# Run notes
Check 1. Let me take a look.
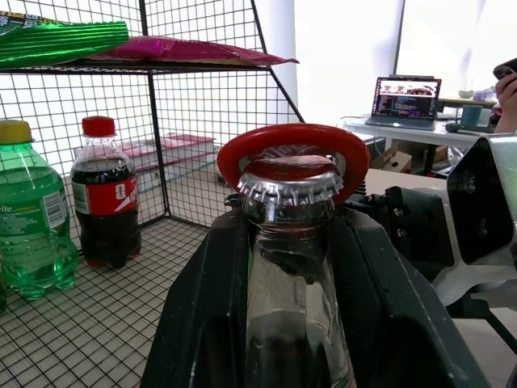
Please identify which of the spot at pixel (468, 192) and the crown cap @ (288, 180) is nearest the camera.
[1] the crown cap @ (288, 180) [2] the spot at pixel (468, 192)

1

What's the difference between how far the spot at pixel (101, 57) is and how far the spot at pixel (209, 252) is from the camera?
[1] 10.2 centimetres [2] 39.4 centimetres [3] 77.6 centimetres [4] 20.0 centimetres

1

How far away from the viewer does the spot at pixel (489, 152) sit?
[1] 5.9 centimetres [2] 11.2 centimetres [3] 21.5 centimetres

2

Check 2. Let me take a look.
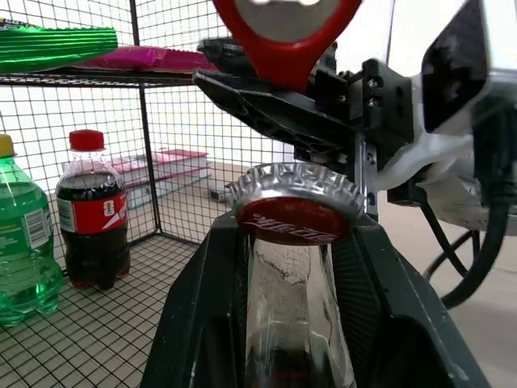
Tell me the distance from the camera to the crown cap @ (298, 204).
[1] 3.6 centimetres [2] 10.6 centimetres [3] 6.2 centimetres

3

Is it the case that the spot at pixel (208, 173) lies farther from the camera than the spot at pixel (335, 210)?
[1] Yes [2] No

1

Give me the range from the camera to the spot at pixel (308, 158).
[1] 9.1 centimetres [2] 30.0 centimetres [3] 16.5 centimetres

3

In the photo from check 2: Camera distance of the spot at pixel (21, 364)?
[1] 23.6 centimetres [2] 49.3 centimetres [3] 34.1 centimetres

1

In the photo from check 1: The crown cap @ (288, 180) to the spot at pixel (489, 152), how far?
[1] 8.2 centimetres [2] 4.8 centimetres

1

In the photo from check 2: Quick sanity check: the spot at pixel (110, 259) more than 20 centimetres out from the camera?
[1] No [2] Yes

2

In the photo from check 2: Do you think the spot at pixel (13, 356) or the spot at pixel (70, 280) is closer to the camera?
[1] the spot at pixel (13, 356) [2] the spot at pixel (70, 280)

1

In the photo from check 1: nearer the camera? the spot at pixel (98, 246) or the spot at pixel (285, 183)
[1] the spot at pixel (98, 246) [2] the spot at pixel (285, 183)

2

